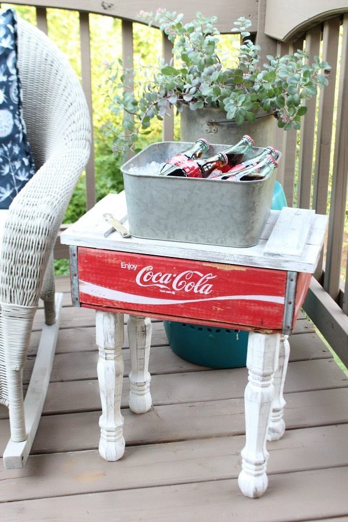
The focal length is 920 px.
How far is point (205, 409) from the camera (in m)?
2.39
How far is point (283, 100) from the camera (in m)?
2.29
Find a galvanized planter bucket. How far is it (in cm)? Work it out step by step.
Pixel: (194, 203)
Edges: (124, 189), (266, 217)
Size in pixels = √((266 − 124)² + (217 − 189)²) = 145 px
True size ≈ 30.1 cm
Distance from the camera = focal length × true size ÷ size in pixels = 920 × 30.1 ÷ 145 = 191.0 cm
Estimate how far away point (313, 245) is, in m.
1.96
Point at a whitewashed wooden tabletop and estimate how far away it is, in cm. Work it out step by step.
Pixel: (271, 249)
Edges: (62, 232), (322, 244)
Size in pixels = √((322 − 62)² + (244 − 232)²) = 260 px
True size ≈ 55.6 cm
Distance from the camera = focal length × true size ÷ size in pixels = 920 × 55.6 ÷ 260 = 196.7 cm
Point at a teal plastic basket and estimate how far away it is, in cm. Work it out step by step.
Pixel: (215, 337)
Edges: (196, 363), (285, 195)
Size in pixels = √((285 − 196)² + (363 − 195)²) = 190 px
True size ≈ 52.6 cm
Distance from the camera = focal length × true size ÷ size in pixels = 920 × 52.6 ÷ 190 = 254.7 cm
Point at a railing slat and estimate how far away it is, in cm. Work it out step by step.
Pixel: (326, 123)
Edges: (316, 276), (333, 19)
Size in pixels = √((333 − 316)² + (276 − 19)²) = 258 px
True size ≈ 72.5 cm
Distance from the camera = focal length × true size ÷ size in pixels = 920 × 72.5 ÷ 258 = 258.5 cm
